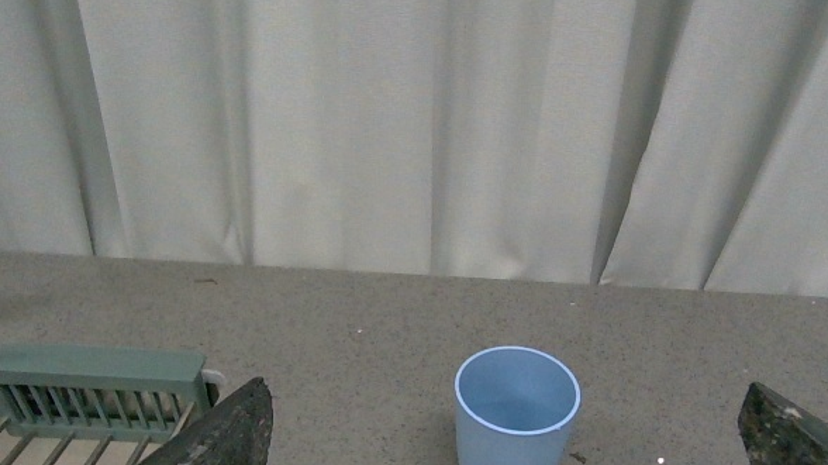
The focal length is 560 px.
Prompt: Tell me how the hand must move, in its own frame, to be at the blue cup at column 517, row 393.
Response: 4.0 cm to the right, 19.2 cm down, 23.6 cm forward.

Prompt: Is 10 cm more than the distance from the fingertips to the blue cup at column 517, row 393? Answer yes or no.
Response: No.

